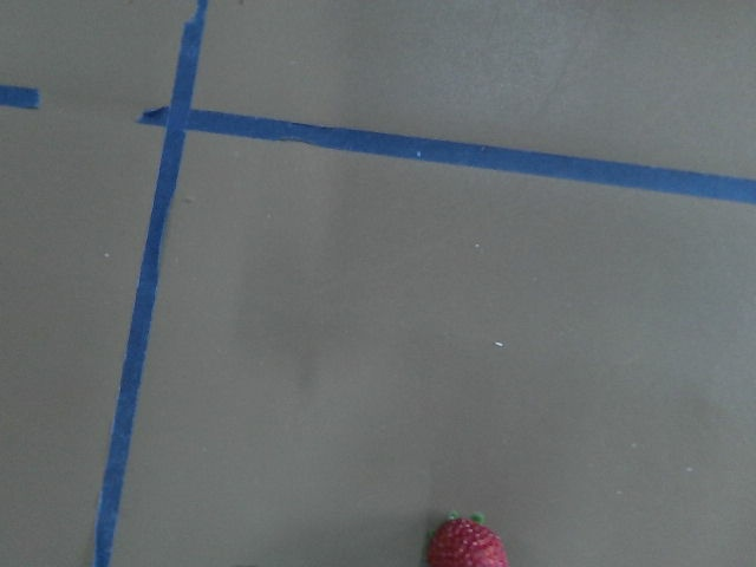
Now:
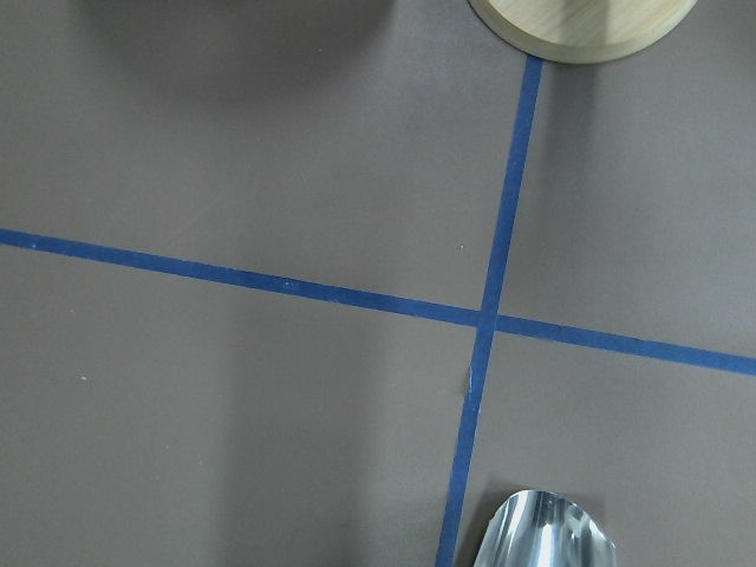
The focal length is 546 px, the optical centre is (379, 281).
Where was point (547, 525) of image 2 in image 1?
out of view
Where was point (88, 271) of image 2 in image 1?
[500, 186]
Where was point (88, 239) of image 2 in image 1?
[499, 140]
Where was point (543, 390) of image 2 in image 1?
out of view
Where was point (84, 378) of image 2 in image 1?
[496, 344]
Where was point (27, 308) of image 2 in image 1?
[407, 244]
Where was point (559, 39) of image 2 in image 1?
out of view
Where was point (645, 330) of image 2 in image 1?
out of view
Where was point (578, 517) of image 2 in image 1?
out of view
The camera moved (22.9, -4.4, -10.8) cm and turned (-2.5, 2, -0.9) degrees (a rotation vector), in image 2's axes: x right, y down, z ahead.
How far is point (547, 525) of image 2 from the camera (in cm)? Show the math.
In image 1: out of view, so can't triangulate
Estimated depth ≈ 32.1 cm
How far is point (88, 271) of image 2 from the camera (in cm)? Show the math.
In image 1: (500, 186)
Lens distortion: small
With the camera's turn undone = (500, 186) rotated by (2.5, -2, 0.9) degrees = (483, 164)
Disparity in x = 483 - 88 = 395 px
Pixels from centre = 483 - 379 = 104 px
Depth = (focal length * move right - pixels from centre * move ahead) / disparity = (546 * 22.9 - 104 * (-10.8)) / 395 = (12503.4 - (-1123.2)) / 395 = 13626.6 / 395 = 34.5 cm
